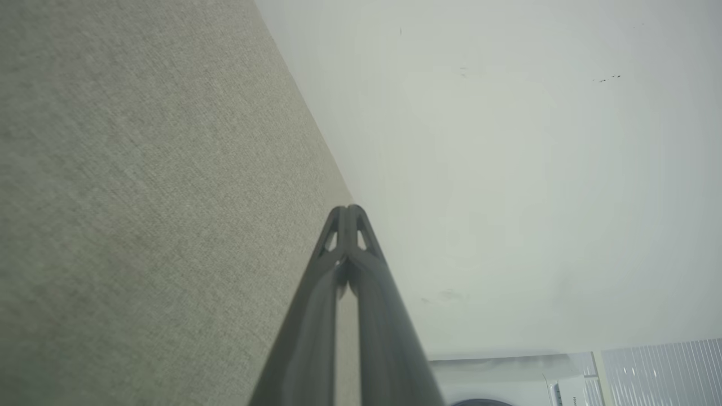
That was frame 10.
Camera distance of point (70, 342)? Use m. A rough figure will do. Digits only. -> 0.11
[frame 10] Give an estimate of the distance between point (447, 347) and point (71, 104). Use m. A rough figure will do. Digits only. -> 1.34
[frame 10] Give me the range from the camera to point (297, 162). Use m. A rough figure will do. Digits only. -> 0.32
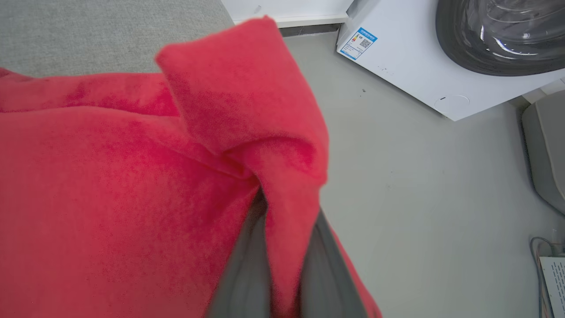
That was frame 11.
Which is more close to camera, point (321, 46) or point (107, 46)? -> point (107, 46)
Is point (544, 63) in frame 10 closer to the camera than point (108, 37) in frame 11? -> No
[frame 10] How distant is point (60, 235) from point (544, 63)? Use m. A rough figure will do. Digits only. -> 0.67
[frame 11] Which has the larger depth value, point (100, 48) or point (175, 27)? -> point (175, 27)
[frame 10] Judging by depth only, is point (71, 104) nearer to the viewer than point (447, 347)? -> Yes
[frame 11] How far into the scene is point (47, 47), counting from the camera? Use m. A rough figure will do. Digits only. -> 0.14
